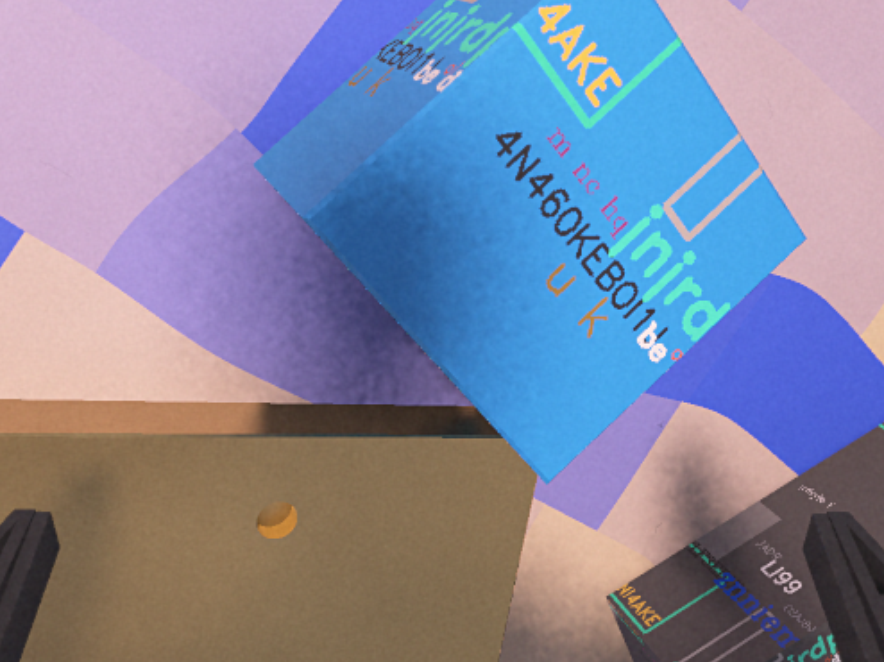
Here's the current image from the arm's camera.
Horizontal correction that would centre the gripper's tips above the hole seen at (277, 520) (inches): 1.3 inches
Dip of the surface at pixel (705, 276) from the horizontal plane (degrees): 0°
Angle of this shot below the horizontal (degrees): 60°
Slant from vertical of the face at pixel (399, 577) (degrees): 90°
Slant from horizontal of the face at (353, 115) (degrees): 90°
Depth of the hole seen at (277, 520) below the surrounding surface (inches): 0.2 inches
